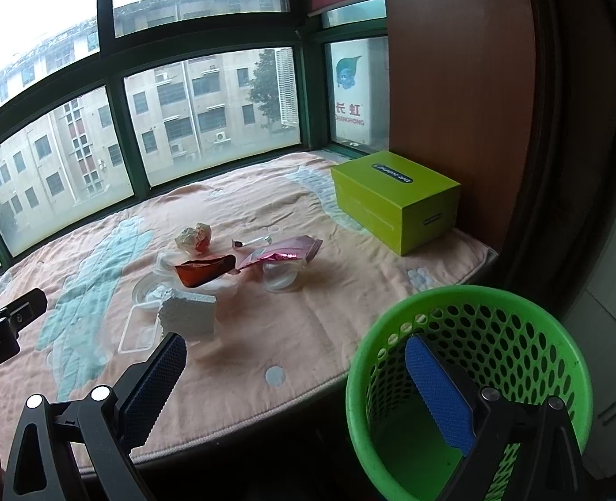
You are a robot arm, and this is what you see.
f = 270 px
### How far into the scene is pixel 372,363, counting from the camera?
Approximately 0.235 m.

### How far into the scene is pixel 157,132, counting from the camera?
Approximately 0.679 m.

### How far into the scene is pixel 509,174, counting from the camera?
Approximately 0.325 m.

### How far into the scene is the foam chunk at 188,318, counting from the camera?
Approximately 0.261 m.

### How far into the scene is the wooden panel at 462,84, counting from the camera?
Approximately 0.328 m.

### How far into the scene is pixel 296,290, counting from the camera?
Approximately 0.368 m.

